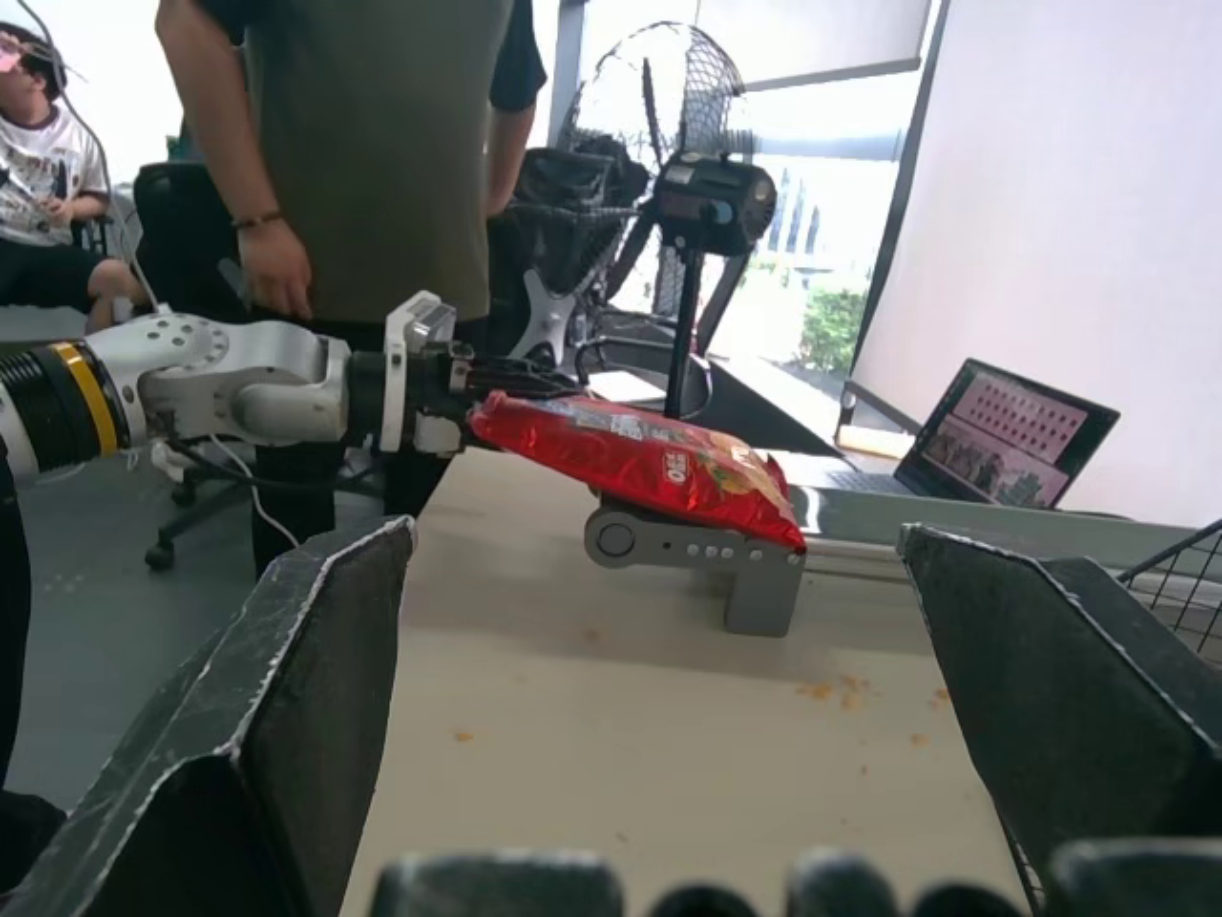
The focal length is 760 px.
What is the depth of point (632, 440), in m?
0.427
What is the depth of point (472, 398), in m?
0.438
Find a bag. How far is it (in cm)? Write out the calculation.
Pixel: (676, 469)
Endpoints: (475, 410), (786, 501)
Apparent size = sqrt((786 - 475)**2 + (501 - 410)**2) = 324 px
Actual size ~ 19.2 cm
Distance = focal length * actual size / apparent size = 760 * 19.2 / 324 = 45.0 cm
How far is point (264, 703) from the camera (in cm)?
6.0
